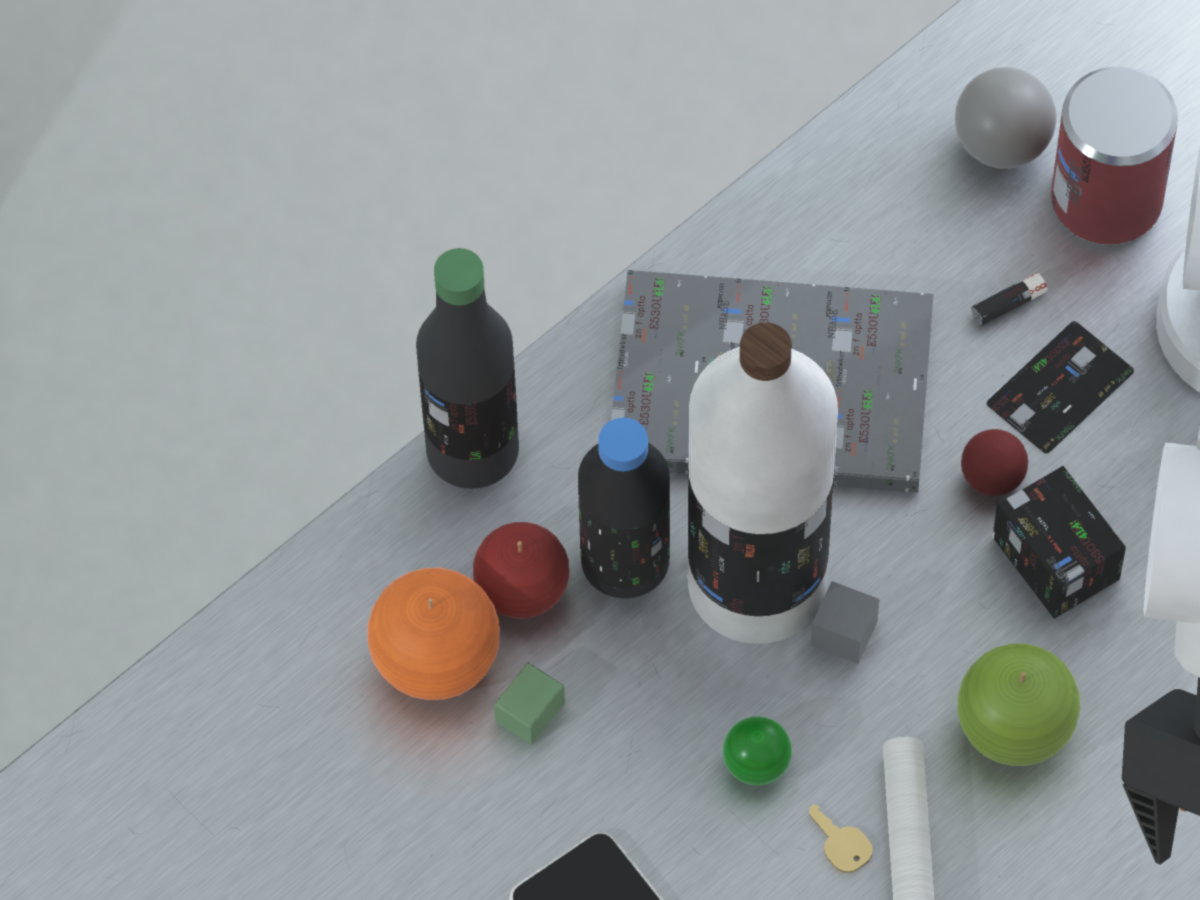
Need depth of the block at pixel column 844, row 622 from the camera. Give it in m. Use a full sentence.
Seen from the camera, the block at pixel column 844, row 622 lies at a depth of 3.03 m.
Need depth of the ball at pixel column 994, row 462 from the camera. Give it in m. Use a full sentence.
Seen from the camera, the ball at pixel column 994, row 462 lies at a depth of 3.07 m.
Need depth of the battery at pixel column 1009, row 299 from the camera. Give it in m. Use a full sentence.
Seen from the camera, the battery at pixel column 1009, row 299 lies at a depth of 3.16 m.
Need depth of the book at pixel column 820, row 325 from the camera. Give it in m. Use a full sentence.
Seen from the camera, the book at pixel column 820, row 325 lies at a depth of 3.15 m.
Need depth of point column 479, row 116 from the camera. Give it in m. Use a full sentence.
Seen from the camera, point column 479, row 116 lies at a depth of 4.34 m.
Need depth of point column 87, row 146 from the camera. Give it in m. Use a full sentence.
Seen from the camera, point column 87, row 146 lies at a depth of 4.33 m.
